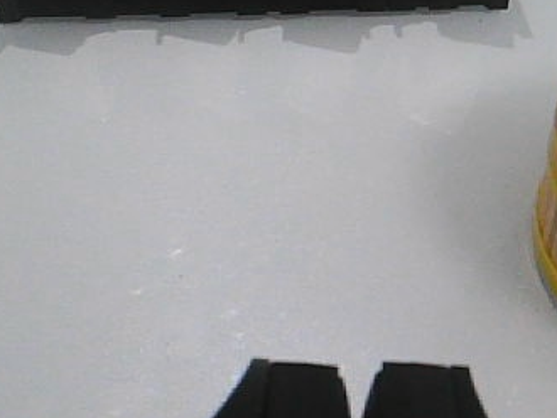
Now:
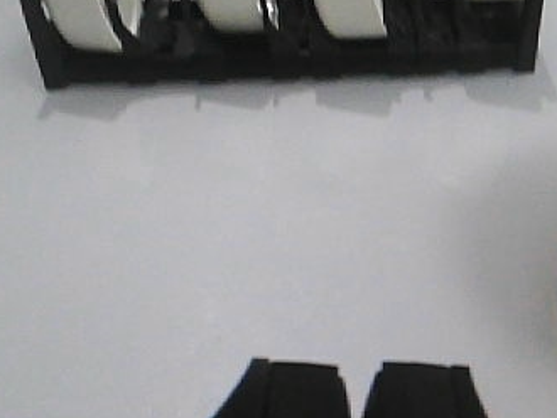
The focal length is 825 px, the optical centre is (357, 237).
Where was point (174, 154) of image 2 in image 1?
[137, 91]
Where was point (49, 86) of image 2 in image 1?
[3, 20]
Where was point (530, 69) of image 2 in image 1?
[503, 5]
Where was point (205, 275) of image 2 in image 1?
[171, 215]
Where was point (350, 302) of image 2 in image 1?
[319, 242]
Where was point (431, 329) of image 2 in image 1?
[401, 268]
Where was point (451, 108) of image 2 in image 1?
[422, 45]
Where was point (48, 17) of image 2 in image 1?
out of view
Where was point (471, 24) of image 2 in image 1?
out of view
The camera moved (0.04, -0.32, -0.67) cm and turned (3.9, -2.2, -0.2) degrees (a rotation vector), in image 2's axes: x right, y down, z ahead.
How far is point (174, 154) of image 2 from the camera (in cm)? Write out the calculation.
Same point in image 1: (137, 91)
Lens distortion: small
With the camera's turn undone = (137, 91) rotated by (-3.9, 2.2, 0.2) degrees = (173, 149)
Shift in y = 149 − 154 = -5 px, too small to triangulate
Depth by eye ≈ 61.3 cm
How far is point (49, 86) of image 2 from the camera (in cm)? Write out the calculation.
Same point in image 1: (3, 20)
Lens distortion: small
With the camera's turn undone = (3, 20) rotated by (-3.9, 2.2, 0.2) degrees = (46, 81)
Shift in y = 81 − 86 = -5 px, too small to triangulate
Depth by eye ≈ 67.8 cm
